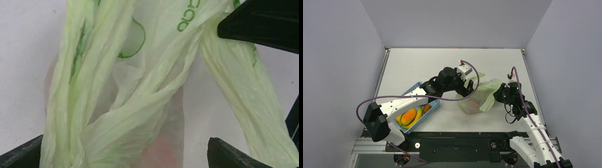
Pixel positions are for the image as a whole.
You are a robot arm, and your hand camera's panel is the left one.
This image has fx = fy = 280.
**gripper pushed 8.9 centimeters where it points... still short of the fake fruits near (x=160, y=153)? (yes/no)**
Yes.

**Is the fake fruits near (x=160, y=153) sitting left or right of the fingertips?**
Right.

